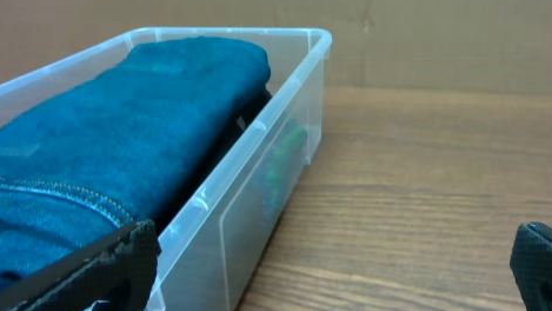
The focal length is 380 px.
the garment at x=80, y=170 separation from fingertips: 214mm
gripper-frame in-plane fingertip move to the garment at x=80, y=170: left 160mm and down 66mm
